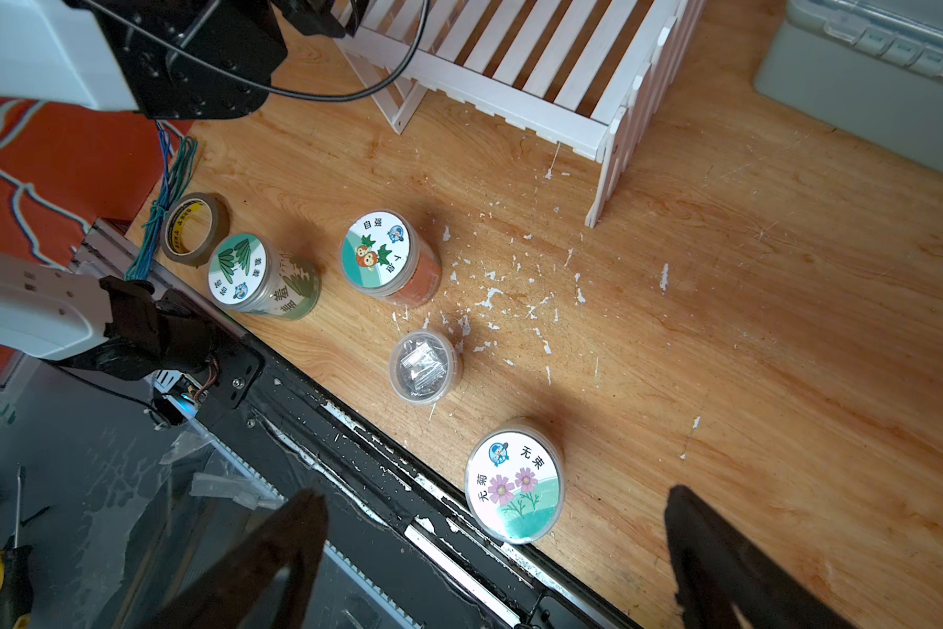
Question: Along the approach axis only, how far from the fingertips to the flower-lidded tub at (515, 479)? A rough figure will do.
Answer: Approx. 14cm

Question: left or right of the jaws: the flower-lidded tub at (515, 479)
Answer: Right

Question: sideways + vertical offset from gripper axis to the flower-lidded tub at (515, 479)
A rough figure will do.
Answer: 2cm right / 16cm down

